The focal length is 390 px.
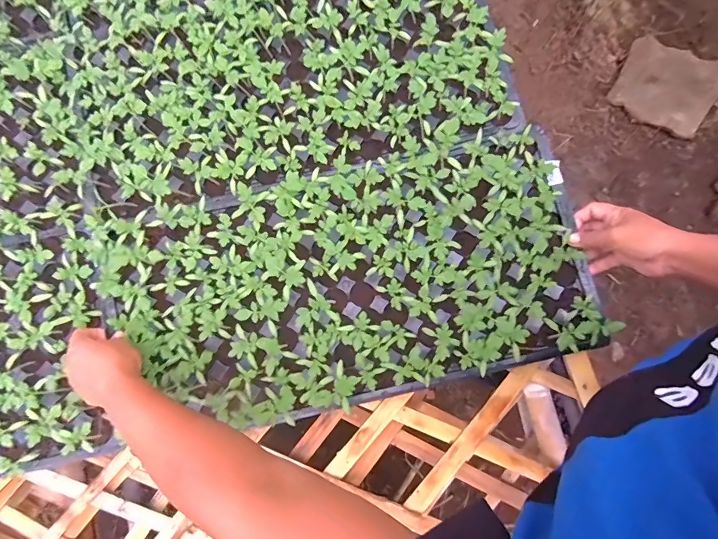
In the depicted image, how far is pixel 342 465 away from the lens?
0.51m

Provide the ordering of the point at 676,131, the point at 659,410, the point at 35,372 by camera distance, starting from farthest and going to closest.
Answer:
the point at 676,131, the point at 35,372, the point at 659,410

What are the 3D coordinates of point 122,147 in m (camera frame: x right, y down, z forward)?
(-0.296, -0.152, 0.496)

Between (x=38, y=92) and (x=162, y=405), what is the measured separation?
0.45m

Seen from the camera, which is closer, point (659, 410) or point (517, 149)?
point (659, 410)

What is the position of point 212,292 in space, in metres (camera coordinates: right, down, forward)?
(-0.172, 0.027, 0.463)

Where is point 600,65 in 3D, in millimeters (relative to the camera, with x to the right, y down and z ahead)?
(837, -708, 1355)

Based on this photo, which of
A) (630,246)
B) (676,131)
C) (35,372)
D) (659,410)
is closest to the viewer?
(659,410)

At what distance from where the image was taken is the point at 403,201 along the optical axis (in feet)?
1.51

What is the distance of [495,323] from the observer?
438 mm

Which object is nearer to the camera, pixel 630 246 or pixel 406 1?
pixel 630 246

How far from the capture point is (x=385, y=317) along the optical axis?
0.50 meters

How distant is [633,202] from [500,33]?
120.1cm

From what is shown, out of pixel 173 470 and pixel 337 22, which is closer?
pixel 173 470

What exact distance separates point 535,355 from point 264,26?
54.1 cm

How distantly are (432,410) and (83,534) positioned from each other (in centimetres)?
49.0

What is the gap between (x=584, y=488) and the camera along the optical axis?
23.4cm

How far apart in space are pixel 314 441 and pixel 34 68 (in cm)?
59.5

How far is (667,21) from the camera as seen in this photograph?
4.445ft

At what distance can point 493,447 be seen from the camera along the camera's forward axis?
505 millimetres

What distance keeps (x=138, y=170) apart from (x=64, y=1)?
0.27m

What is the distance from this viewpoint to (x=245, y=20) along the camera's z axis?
1.651 ft

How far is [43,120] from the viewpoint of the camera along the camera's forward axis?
50.7 centimetres
